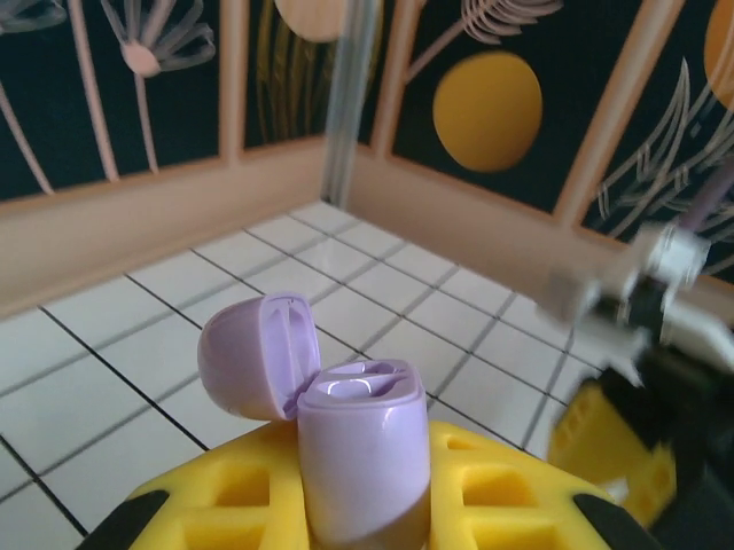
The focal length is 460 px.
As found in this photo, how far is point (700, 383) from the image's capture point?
191 millimetres

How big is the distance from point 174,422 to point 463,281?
0.464 m

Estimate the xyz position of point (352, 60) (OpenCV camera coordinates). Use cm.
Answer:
(-2.1, -38.0, 78.8)

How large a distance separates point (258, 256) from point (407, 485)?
628 mm

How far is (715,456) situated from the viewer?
16.5 centimetres

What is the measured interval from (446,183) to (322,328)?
1.258 ft

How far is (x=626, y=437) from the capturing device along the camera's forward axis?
23.3 cm

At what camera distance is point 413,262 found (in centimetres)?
73.1

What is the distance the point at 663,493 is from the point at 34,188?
0.581 meters

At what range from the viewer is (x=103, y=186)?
1.757ft

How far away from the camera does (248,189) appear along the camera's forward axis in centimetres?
74.1

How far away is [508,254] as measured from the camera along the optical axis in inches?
30.47

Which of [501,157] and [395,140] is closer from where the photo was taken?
[501,157]

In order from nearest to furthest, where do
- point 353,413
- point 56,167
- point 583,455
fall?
1. point 353,413
2. point 583,455
3. point 56,167

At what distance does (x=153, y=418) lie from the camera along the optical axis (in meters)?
0.407

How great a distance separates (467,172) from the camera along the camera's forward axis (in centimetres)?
76.7

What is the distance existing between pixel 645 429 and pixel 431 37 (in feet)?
2.205

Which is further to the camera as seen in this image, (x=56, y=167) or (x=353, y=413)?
(x=56, y=167)

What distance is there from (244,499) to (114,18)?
0.556m

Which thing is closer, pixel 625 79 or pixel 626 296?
pixel 626 296

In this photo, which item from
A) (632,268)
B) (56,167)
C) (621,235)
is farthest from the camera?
(621,235)

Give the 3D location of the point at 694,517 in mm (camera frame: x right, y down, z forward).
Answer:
(120, 87, 164)

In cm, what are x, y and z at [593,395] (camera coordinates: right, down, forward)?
(12.2, 6.3, 24.1)
